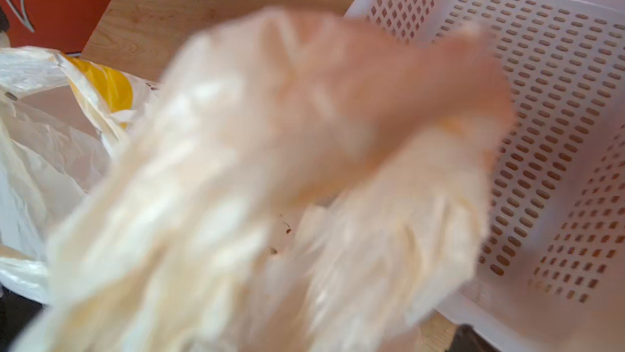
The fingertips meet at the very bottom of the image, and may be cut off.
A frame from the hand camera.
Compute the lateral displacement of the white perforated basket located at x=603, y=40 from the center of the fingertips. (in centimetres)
right 30.1
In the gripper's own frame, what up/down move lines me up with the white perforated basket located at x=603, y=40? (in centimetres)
up 3.1
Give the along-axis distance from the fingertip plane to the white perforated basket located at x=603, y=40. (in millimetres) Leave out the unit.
278
